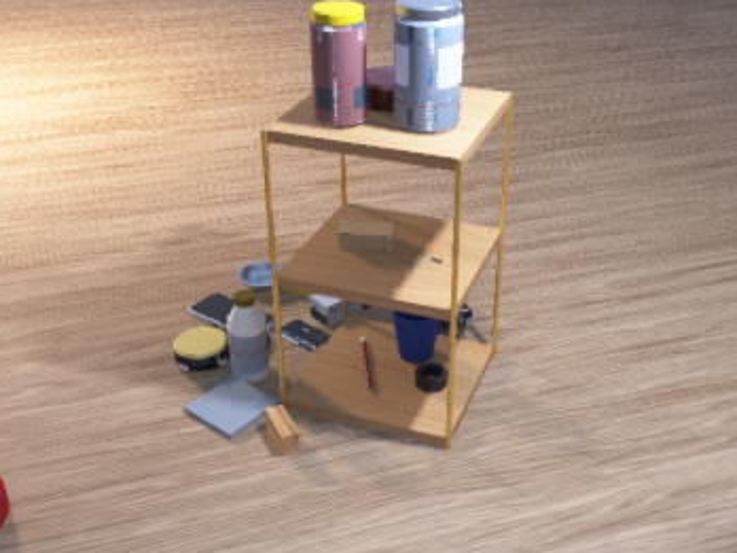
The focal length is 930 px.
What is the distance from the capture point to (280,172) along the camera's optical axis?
2083 millimetres

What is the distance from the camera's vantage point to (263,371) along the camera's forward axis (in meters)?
1.43

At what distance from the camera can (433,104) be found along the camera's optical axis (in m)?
1.10

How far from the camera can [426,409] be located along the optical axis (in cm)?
133.2

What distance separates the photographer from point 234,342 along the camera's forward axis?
54.85 inches

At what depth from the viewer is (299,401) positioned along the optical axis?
1.35 metres

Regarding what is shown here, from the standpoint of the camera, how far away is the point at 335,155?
7.090 ft

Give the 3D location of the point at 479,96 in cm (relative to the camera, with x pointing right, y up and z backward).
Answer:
(14.9, 24.2, -124.2)

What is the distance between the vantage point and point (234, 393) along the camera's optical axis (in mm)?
1386

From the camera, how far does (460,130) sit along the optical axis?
3.735 ft
